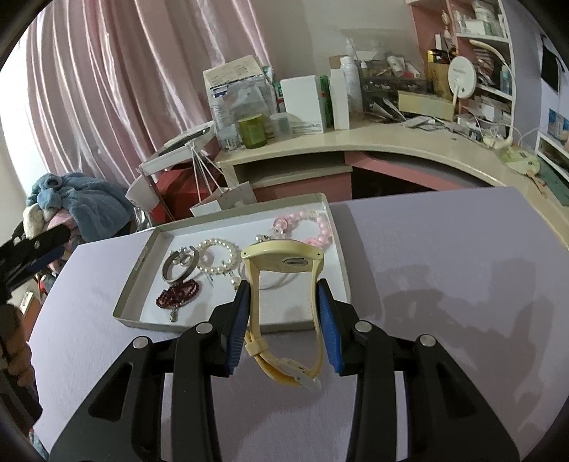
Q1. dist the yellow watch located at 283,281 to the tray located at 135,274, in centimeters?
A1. 22.9 centimeters.

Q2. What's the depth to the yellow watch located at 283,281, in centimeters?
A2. 24.3 centimeters.

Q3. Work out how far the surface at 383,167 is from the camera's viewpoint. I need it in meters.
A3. 0.547 meters.

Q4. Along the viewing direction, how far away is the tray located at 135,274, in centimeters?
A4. 27.6 centimeters.

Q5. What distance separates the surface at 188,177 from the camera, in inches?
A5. 28.4 inches.

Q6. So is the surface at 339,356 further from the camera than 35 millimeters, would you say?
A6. Yes.

